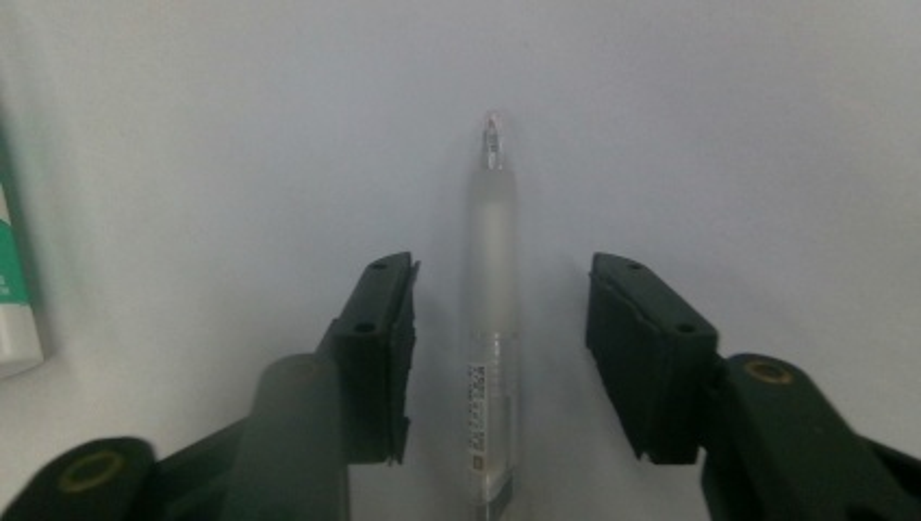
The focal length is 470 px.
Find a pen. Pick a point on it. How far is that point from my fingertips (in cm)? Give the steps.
Where the fingertips would meet: pixel (497, 287), depth ≈ 11.2 cm
Pen: pixel (489, 370), depth ≈ 10.7 cm
Ahead = object depth − fingertip depth = 10.7 − 11.2 = -0.5 cm
Right of the fingertips ≈ -0.2 cm
Down from the fingertips ≈ 1.9 cm
Distance = √(ahead² + right² + down²) = √((-0.5)² + (-0.2)² + 1.9²) = 2.0 cm
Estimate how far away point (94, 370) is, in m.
0.123
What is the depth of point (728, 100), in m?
0.118
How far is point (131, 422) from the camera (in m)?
0.121
